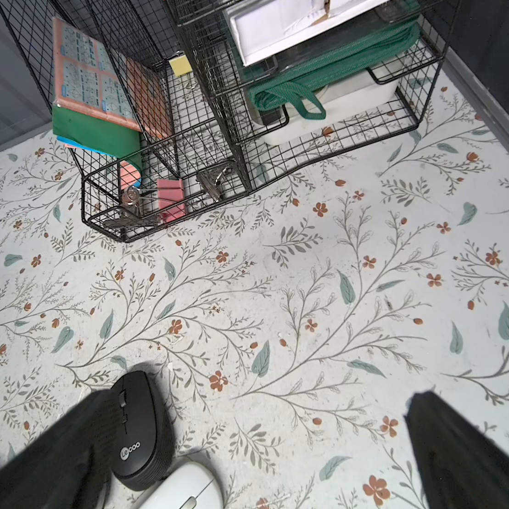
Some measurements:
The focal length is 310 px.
If the black mouse at pixel (x=146, y=442) were knocked straight sideways toward the farther of the photo's left and right edges, which edge would it head for, right or left?
A: right
B: left
A: right
Counting everything to the gripper's right as seen by the camera, is the white mouse at pixel (x=188, y=492) one of the things counted?
A: yes
B: no
B: no
Was the camera aimed too far right to have the black mouse at pixel (x=146, y=442) centred?
A: no
B: yes
B: yes
